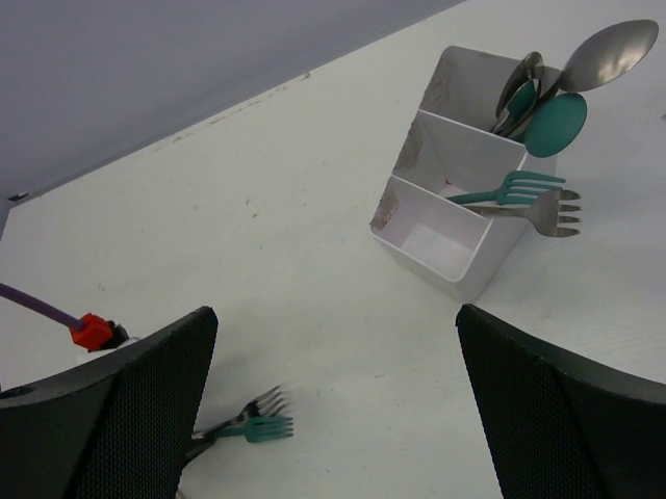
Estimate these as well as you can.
Prompt: Need the farther of the red connector near 94,331 and the point at 578,382 from the camera.
Response: The red connector near 94,331

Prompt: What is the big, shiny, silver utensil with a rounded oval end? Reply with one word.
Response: Spoon

Prompt: Quick one: how much further out is the white three-compartment container near 416,166 than the teal fork near 510,190?
Response: 0.092 meters

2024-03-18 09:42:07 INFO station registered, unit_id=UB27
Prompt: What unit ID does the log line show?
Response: The log line shows the unit ID UB27.

Prompt: If I'm looking through this camera, how far away is the point at 105,396?
Response: 0.078 meters

Prompt: Please give distance of the red connector near 94,331 from the point at 10,129.
Response: 0.595 meters

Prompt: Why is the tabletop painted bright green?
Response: The tabletop isn't green; it's a pale, whitish colour.

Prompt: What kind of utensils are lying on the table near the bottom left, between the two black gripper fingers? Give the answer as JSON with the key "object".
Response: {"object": "forks"}

